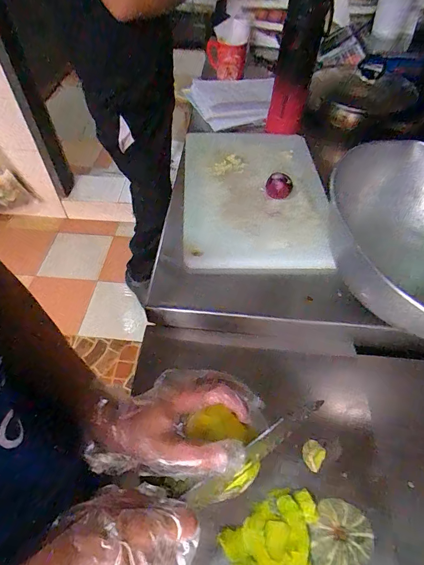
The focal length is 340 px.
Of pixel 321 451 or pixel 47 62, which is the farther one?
pixel 47 62

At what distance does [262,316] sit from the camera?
0.455 meters

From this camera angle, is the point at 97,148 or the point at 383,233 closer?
the point at 383,233

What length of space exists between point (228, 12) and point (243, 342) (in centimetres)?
103.2

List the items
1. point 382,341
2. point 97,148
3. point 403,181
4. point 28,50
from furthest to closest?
point 97,148
point 28,50
point 403,181
point 382,341

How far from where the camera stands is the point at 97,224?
1703 mm

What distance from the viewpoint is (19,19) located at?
1039 mm

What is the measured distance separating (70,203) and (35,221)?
7.69 inches

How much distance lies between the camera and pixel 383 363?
1.558ft

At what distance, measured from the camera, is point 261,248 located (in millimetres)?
517

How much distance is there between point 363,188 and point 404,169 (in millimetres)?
64

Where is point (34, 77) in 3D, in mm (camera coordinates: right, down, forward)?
(-626, -724, 1186)

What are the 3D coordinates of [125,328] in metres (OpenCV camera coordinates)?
(-0.376, 0.200, 1.458)

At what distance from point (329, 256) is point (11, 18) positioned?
1.251m

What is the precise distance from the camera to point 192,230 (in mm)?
535

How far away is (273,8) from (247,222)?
0.814 metres

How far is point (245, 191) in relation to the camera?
0.600 metres

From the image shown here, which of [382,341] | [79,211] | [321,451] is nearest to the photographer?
[321,451]

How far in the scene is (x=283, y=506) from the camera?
34.2cm

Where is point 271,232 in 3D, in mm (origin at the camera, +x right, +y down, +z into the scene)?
(95, -79, 533)

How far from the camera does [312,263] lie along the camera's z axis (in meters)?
0.507

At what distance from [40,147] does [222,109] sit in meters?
1.058
